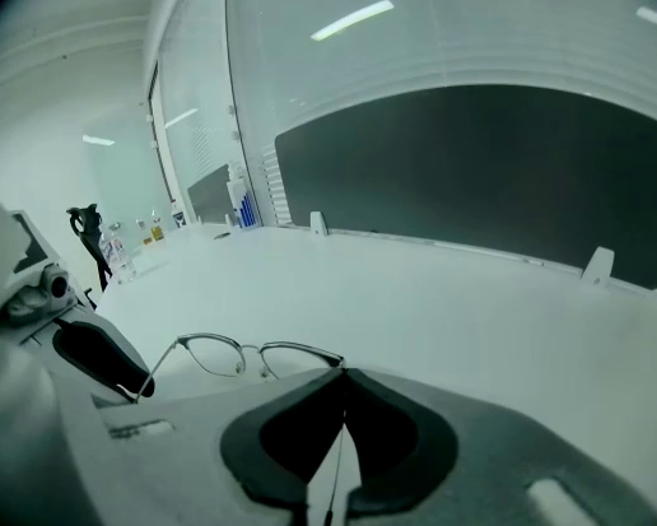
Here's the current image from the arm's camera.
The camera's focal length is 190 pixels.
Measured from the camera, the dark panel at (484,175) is 20.4 cm away.
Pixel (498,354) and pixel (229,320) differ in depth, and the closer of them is pixel (498,354).
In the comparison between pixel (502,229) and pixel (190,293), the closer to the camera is pixel (502,229).
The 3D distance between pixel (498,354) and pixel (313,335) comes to 18.1 cm.
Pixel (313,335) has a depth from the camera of 19.7 cm.
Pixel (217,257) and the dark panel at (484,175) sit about 58.5 cm from each other.
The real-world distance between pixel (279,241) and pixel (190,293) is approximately 23.6 cm.
